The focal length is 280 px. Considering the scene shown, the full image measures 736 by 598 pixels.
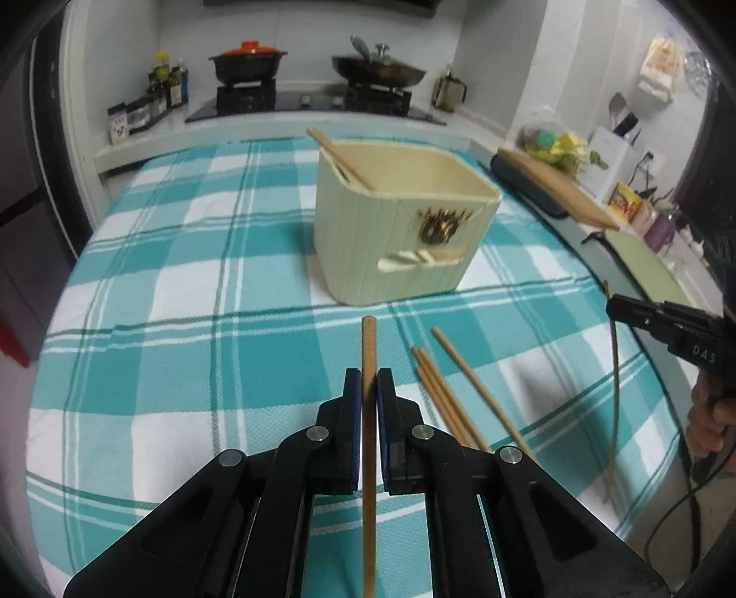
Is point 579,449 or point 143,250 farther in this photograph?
point 143,250

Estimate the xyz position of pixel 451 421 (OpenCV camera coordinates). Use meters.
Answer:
(0.070, 0.096, 0.213)

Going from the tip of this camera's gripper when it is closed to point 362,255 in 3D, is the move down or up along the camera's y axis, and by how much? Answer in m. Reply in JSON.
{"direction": "up", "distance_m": 0.075}

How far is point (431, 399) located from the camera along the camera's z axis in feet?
0.75

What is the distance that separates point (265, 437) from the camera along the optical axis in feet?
0.61

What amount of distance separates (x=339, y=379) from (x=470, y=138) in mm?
767

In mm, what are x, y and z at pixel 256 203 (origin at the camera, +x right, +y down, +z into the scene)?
(-159, -148, 376)

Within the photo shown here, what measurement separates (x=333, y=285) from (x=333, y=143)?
0.483 feet

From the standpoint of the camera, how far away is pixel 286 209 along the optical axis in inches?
14.70

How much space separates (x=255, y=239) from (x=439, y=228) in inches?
8.64

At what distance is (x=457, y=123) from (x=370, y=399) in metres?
1.02

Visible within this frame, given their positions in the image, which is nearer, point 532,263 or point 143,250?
point 143,250

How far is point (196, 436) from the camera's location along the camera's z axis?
6.77 inches

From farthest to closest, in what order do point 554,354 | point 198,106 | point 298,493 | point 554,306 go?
point 198,106 → point 554,306 → point 554,354 → point 298,493

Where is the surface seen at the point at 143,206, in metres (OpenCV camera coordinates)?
(-0.370, -0.163, 0.347)

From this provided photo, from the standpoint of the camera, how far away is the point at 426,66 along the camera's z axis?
90.1 cm

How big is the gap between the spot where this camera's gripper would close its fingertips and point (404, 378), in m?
0.12

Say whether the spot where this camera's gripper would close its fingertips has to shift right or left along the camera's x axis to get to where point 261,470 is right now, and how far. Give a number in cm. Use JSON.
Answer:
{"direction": "left", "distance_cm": 2.7}

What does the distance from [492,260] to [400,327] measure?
0.20m

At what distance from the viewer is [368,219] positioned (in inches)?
8.06

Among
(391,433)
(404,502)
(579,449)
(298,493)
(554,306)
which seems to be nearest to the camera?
(298,493)

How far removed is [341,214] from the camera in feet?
0.71

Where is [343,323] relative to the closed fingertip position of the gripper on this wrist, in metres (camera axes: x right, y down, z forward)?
(-0.020, -0.017, 0.135)

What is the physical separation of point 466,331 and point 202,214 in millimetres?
379

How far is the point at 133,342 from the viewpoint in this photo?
206mm

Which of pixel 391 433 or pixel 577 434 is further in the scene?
pixel 577 434

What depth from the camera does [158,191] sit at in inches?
14.94
